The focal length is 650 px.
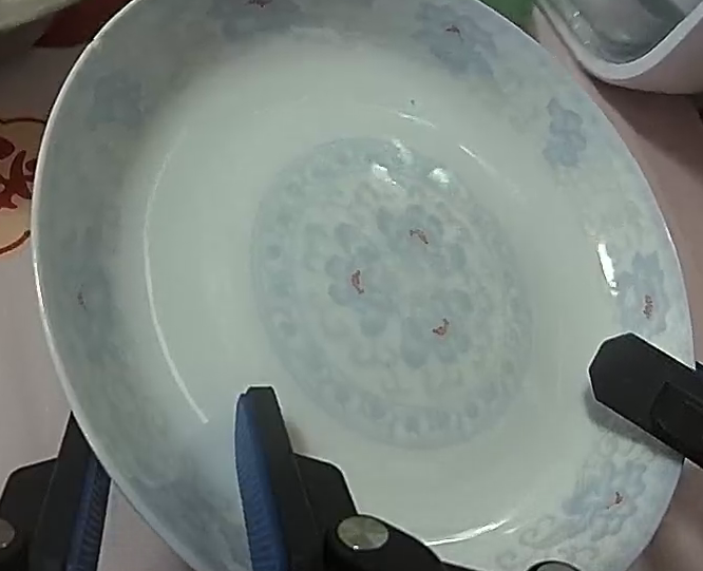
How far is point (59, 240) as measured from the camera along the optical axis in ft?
0.348

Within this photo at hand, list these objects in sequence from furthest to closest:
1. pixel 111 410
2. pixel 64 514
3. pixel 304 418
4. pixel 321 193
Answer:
pixel 321 193, pixel 304 418, pixel 111 410, pixel 64 514

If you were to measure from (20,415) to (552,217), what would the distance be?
0.533 feet

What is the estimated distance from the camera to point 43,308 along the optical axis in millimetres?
96

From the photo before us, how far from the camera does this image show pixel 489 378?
0.167 m

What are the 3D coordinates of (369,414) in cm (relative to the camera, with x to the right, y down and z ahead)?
(0.5, 2.9, 14.7)

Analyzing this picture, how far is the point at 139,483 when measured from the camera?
0.321 feet

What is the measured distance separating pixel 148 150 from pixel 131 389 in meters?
0.055

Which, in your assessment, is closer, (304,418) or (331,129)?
(304,418)

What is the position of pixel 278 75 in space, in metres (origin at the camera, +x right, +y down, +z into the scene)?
(-0.018, -0.055, 0.164)

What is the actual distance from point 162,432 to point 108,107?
6.8 centimetres

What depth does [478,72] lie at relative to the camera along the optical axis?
0.192 m

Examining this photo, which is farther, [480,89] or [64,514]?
[480,89]

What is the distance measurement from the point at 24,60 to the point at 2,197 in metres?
0.055

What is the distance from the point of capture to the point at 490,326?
0.567 ft

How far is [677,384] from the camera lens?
14.9 centimetres

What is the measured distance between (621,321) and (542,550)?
0.237 feet

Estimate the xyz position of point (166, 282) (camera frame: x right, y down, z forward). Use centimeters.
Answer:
(-3.9, -0.1, 13.2)

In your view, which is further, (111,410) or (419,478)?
(419,478)

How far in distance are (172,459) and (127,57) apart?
8.5 centimetres

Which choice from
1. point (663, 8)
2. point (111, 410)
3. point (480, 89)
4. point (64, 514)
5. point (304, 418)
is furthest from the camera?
point (663, 8)

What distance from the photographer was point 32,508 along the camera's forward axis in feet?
0.261

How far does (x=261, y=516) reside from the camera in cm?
9.0
